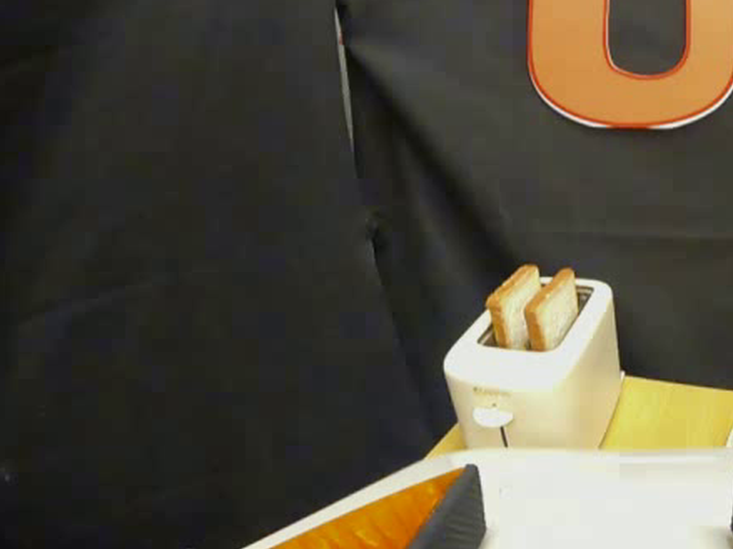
Query: Distance of the point at (182,142) from the lens, in m? Format: JSON
Result: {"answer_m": 0.640}
Query: Could you estimate how far the point at (386,161) is from the camera, in m? Format: JSON
Result: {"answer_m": 0.755}
Query: Is the point at (409,276) further away from the camera than the point at (453,439)? Format: JSON
Result: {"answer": true}
Query: the depth at the point at (298,361), in m? Format: JSON
Result: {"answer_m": 0.785}
Query: Work out how far the point at (528,192) is from the point at (298,361). In m, please. Format: JSON
Result: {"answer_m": 0.428}
